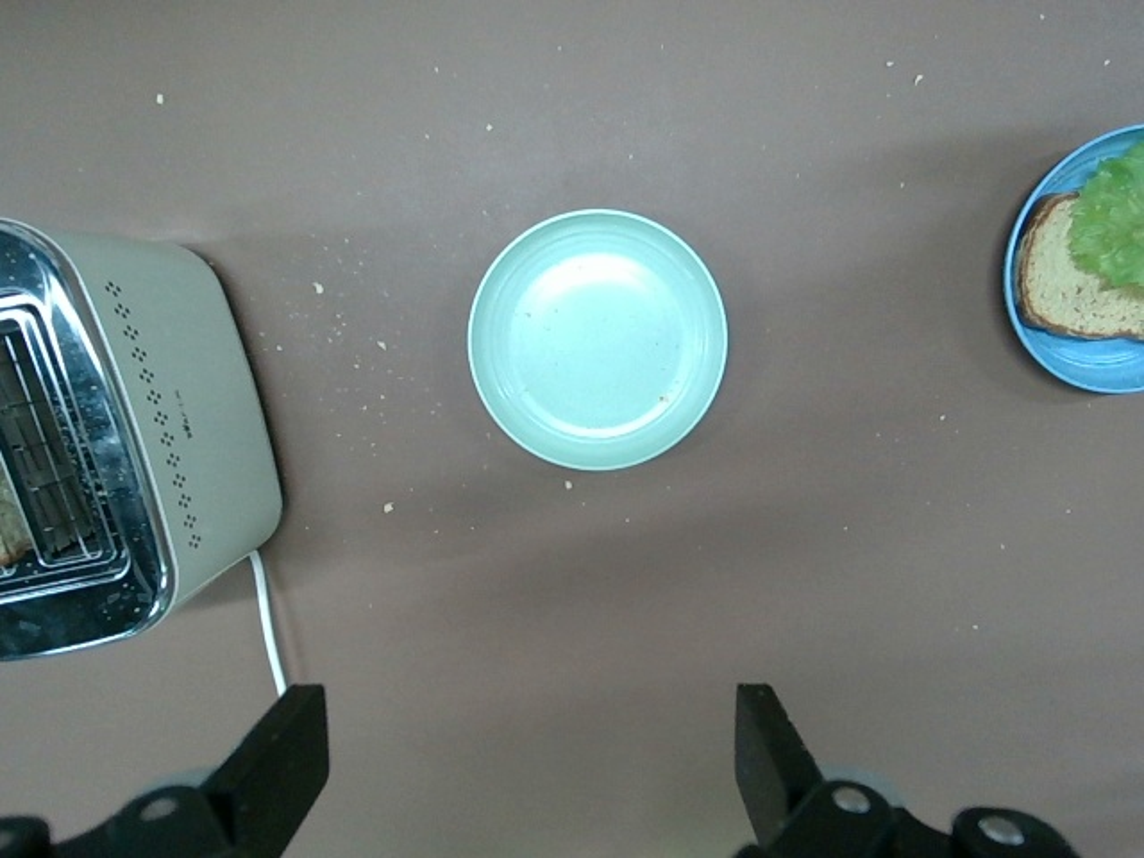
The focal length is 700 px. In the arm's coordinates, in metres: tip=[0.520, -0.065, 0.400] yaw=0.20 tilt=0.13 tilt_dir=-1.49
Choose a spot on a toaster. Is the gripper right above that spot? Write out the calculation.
Toaster: pixel (140, 490)
Where the gripper would land: (572, 405)
Gap right in the picture ≈ -0.243 m
Gap up in the picture ≈ -0.015 m
Picture right, in the arm's axes = (cos(yaw), sin(yaw)) = (cos(0.20), sin(0.20)) = (0.980, 0.199)
Picture up, in the arm's axes = (-sin(yaw), cos(yaw)) = (-0.199, 0.980)
Move = gap right × picture right + gap up × picture up = -0.243 × (0.980, 0.199) + (-0.015) × (-0.199, 0.980) = (-0.235, -0.063) m
New position = tip + move = (0.520, -0.065) + (-0.235, -0.063) = (0.285, -0.128) m
Distance to move = √((-0.235)² + (-0.063)²) = 0.243 m
Lined up (within 0.02 m)? 0.243 ≥ 0.02, so no
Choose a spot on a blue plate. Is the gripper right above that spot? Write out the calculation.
Blue plate: pixel (597, 322)
Where the gripper would land: (572, 405)
Gap right in the picture ≈ 0.021 m
Gap up in the picture ≈ 0.065 m
Picture right, in the arm's axes = (cos(yaw), sin(yaw)) = (cos(0.20), sin(0.20)) = (0.980, 0.199)
Picture up, in the arm's axes = (-sin(yaw), cos(yaw)) = (-0.199, 0.980)
Move = gap right × picture right + gap up × picture up = 0.021 × (0.980, 0.199) + 0.065 × (-0.199, 0.980) = (0.008, 0.068) m
New position = tip + move = (0.520, -0.065) + (0.008, 0.068) = (0.528, 0.003) m
Distance to move = √(0.008² + 0.068²) = 0.068 m
Lined up (within 0.02 m)? 0.068 ≥ 0.02, so no
